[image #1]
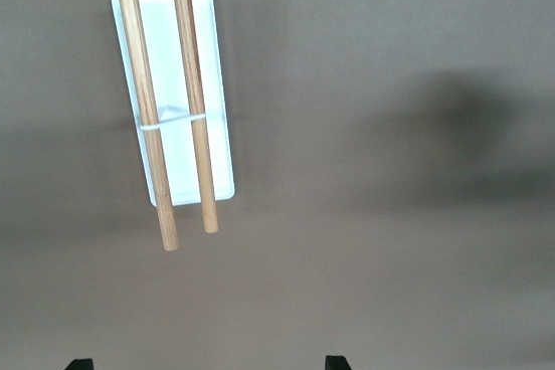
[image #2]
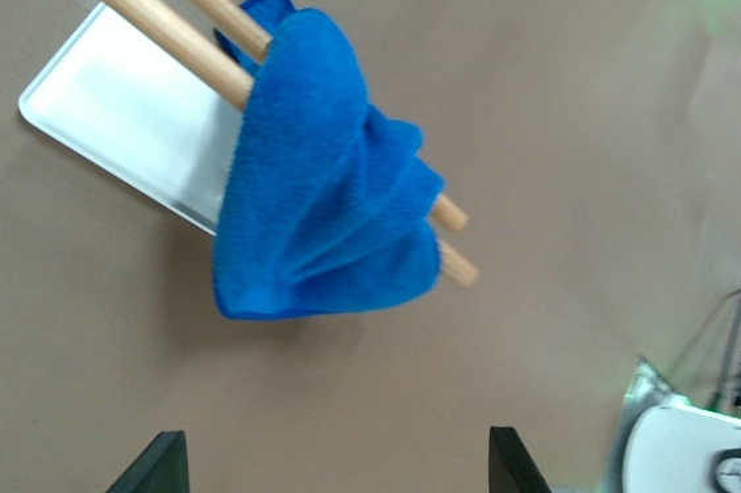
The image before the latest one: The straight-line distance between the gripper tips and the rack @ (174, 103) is 34.9 centimeters.
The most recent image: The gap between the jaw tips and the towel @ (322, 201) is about 11.4 centimeters.
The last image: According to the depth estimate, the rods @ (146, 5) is 19.6 centimeters from the camera.
